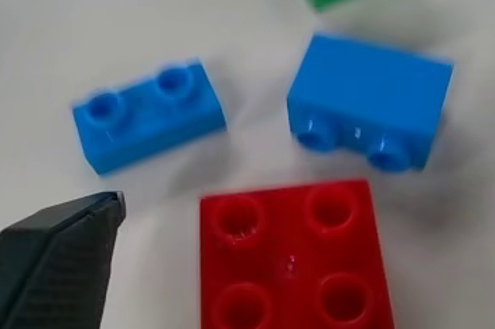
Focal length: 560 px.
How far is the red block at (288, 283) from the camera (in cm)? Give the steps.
Real span ~ 3.1 cm
Endpoints: (199, 292), (385, 274)
Span in the image = sqrt((385 - 199)**2 + (292 - 274)**2) = 187 px
Distance = focal length * real span / span in the image = 560 * 3.1 / 187 = 9.3 cm
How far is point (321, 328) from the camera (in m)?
0.091
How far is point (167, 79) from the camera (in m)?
0.130
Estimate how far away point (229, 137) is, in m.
0.132
